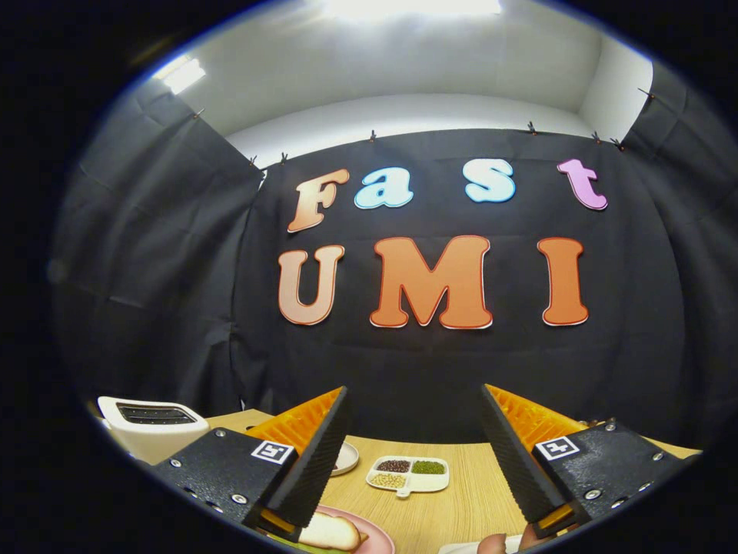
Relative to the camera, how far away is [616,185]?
1.832 ft

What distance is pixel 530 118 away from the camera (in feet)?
2.822

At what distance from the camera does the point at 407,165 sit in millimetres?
974

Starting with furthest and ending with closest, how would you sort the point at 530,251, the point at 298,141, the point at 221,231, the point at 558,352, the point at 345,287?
the point at 298,141
the point at 221,231
the point at 345,287
the point at 530,251
the point at 558,352

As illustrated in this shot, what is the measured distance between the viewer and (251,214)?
135.5 centimetres

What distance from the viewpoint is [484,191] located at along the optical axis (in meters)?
0.786

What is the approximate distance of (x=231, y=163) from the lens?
4.188ft

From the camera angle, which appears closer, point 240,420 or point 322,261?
point 240,420

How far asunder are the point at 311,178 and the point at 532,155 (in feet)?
3.455

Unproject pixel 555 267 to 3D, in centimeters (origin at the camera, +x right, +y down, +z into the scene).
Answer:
(55.2, -4.0, 60.7)

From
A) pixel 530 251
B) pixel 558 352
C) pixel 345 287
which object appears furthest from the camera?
pixel 345 287

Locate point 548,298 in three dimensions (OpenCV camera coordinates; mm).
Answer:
(512, 67, 592)

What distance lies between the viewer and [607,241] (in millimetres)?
543

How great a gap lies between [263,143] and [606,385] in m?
2.678

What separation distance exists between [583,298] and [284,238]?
1.215m

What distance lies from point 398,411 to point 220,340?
0.882 m

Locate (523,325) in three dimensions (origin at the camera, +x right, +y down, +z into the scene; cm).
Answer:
(43.1, 15.8, 60.1)

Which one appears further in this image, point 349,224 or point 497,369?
point 349,224

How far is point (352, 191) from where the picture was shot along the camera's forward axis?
41.20 inches

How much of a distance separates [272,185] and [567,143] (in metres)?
1.587

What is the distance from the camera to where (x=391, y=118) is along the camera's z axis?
47.82 inches

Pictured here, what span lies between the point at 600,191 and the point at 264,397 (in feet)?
5.727

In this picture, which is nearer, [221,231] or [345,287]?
[345,287]
